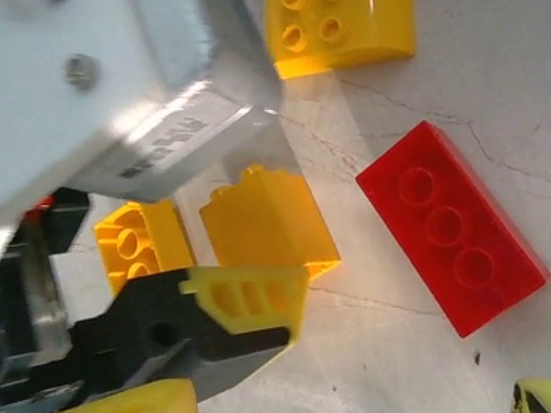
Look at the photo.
Q1. Would lifting the long red lego seen at <467, 250> straight up in the picture leave it on the right side of the image? Answer in JSON.
A1. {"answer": "yes"}

Q2. Setting something down next to the yellow lego seen at <342, 17> but not between the long red lego seen at <467, 250> and the yellow lego seen at <342, 17>, which side of the yellow lego seen at <342, 17> should it go, right or left? Answer in JSON.
A2. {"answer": "left"}

